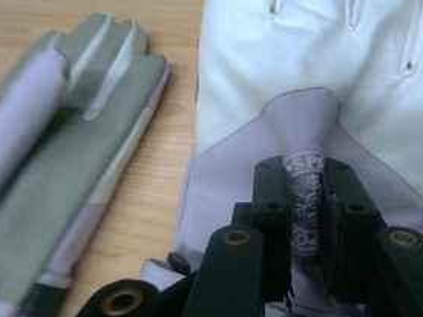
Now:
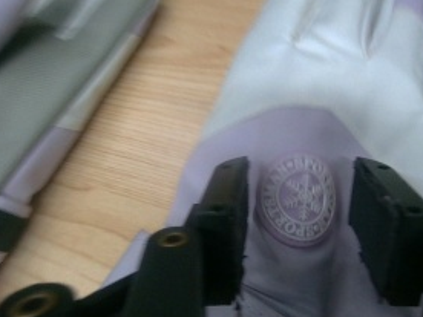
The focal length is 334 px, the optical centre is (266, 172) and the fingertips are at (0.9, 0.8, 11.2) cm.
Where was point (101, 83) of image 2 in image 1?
[124, 156]
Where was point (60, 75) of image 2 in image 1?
[88, 155]
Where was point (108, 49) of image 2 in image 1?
[128, 127]
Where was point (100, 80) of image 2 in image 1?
[122, 154]
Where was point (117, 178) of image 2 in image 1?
[143, 243]
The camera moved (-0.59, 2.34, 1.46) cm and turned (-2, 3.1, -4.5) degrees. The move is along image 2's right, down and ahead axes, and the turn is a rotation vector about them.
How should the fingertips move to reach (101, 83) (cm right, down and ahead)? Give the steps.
In image 1: (124, 156)
Lens distortion: small
With the camera's turn undone = (124, 156) rotated by (2, -3.1, 4.5) degrees = (104, 132)
Parallax in y = 132 − 83 = 49 px
Pixels from centre = 132 − 172 = -40 px
Depth = (focal length × move down − pixels from centre × move ahead) ÷ parallax = (334 × 2.34 − (-40) × 1.46) ÷ 49 = (781.56 − (-58.4)) ÷ 49 = 839.96 ÷ 49 = 17.1 cm
Right of the camera = (x − centre x) × depth ÷ focal length = (101 − 266) × 17.1 ÷ 334 = -8.4 cm
Down from the camera = (y − centre y) × depth ÷ focal length = (83 − 172) × 17.1 ÷ 334 = -4.6 cm
From the fingertips = (right, down, depth) − fingertips = (-8.4, -4.6, 17.1) − (0.9, 0.8, 11.2) = (-9.3, -5.4, 5.9) cm
Between the fingers? no
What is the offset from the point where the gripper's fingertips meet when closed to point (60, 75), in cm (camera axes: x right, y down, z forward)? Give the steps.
In image 1: (88, 155)
Lens distortion: small
With the camera's turn undone = (88, 155) rotated by (2, -3.1, 4.5) degrees = (66, 127)
Parallax in y = 127 − 75 = 52 px
Pixels from centre = 127 − 172 = -45 px
Depth = (focal length × move down − pixels from centre × move ahead) ÷ parallax = (334 × 2.34 − (-45) × 1.46) ÷ 52 = (781.56 − (-65.7)) ÷ 52 = 847.26 ÷ 52 = 16.3 cm
Right of the camera ≈ -10.2 cm
Down from the camera ≈ -4.8 cm
From the fingertips = (right, down, depth) − fingertips = (-10.2, -4.8, 16.3) − (0.9, 0.8, 11.2) = (-11.1, -5.6, 5.1) cm
Between the fingers? no
